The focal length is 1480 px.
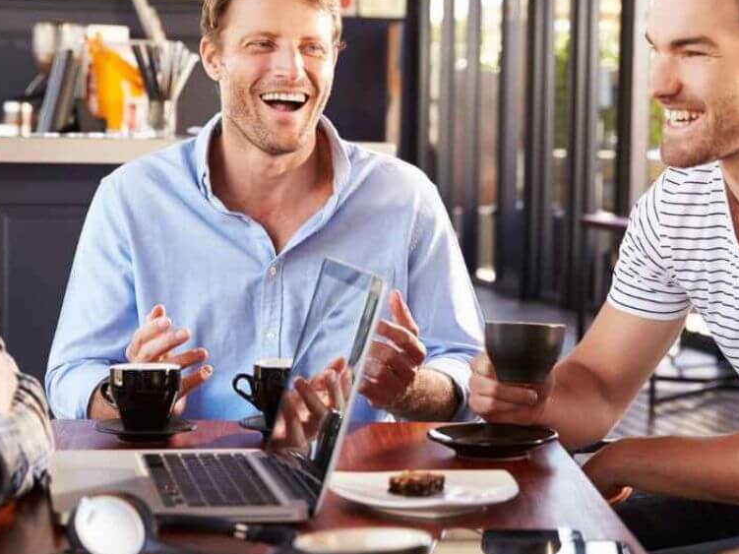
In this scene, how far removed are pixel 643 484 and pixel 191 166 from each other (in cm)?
99

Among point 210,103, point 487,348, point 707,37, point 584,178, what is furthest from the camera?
point 584,178

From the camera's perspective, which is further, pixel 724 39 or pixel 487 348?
pixel 724 39

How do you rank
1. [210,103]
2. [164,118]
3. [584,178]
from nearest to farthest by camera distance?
[164,118] → [210,103] → [584,178]

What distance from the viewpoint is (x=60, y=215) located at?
193 inches

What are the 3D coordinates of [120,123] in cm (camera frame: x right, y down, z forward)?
(-94, -58, 564)

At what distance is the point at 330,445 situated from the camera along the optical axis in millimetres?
1463

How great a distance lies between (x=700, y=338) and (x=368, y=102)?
2.13 m

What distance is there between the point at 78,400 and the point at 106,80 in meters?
3.53

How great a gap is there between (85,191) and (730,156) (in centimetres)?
303

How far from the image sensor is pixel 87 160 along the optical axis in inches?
190

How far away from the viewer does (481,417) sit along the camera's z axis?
2056mm

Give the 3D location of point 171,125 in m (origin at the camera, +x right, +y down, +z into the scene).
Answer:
(-0.73, -0.56, 5.52)

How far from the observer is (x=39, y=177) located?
489 cm

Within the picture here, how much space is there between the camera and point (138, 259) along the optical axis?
250cm

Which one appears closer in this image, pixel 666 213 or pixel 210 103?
pixel 666 213

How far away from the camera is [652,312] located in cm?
245

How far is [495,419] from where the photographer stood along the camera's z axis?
2005 millimetres

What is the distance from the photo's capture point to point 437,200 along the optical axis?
2.62 metres

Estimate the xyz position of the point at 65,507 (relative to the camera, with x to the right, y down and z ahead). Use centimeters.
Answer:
(-29, 22, 143)

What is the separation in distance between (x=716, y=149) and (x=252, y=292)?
785mm

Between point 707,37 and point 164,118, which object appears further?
point 164,118

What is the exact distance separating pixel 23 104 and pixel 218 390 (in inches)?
154
